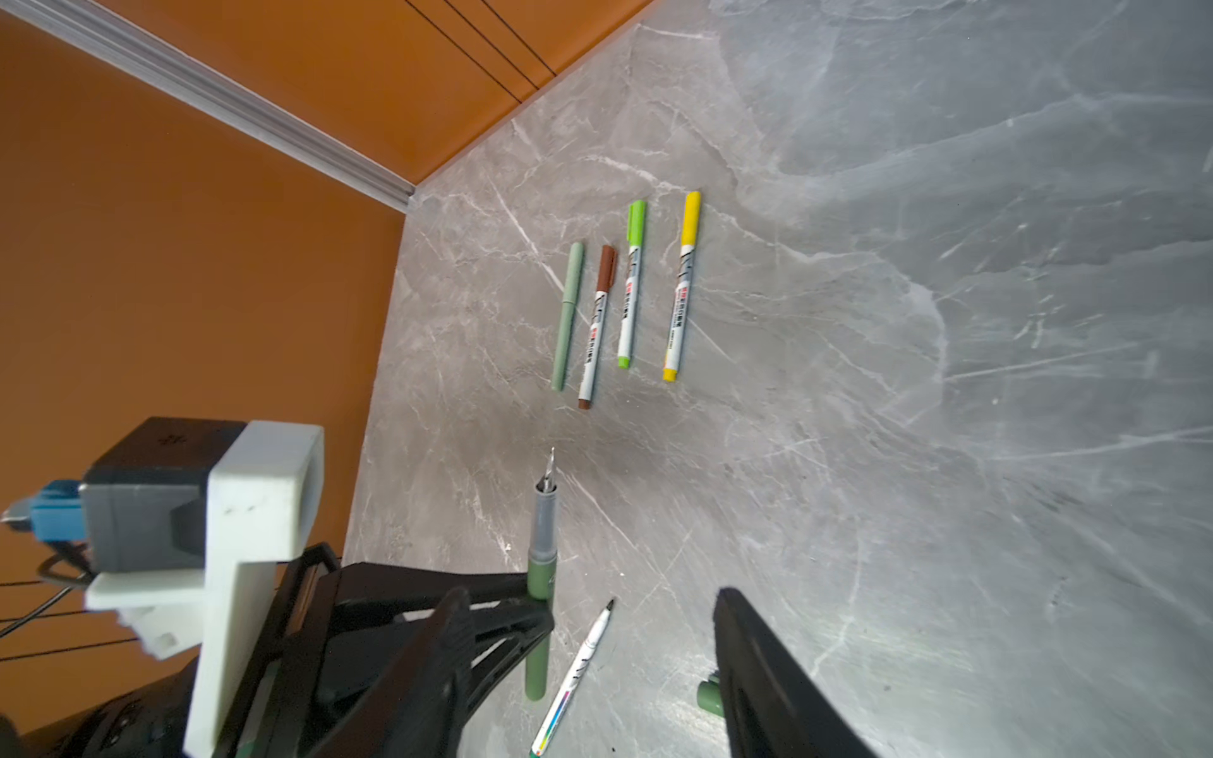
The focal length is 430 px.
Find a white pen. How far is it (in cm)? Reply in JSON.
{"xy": [608, 251], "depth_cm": 39.1}
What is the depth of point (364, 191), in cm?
76.5
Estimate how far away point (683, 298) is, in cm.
32.5
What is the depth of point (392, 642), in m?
0.156
